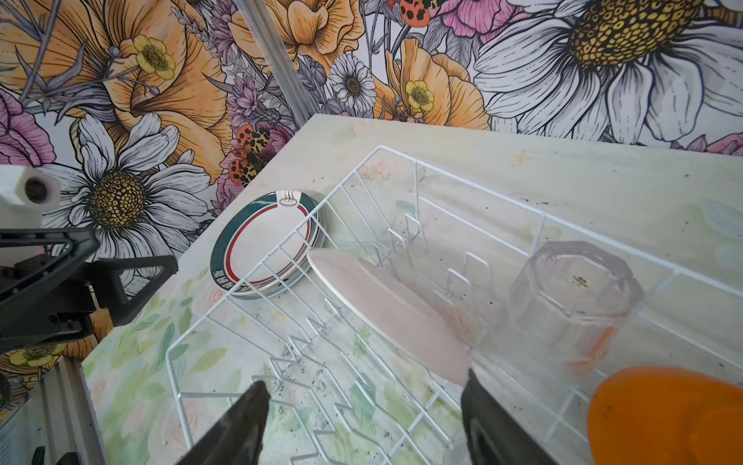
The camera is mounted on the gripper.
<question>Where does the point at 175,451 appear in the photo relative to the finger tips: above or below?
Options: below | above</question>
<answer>below</answer>
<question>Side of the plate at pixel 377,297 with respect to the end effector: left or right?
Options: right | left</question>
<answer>right</answer>
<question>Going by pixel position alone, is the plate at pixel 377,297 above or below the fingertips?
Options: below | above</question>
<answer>above</answer>
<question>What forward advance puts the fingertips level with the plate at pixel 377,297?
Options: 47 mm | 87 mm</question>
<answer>87 mm</answer>
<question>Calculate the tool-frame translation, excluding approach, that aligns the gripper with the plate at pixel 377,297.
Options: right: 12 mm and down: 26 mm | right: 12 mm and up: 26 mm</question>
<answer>right: 12 mm and down: 26 mm</answer>
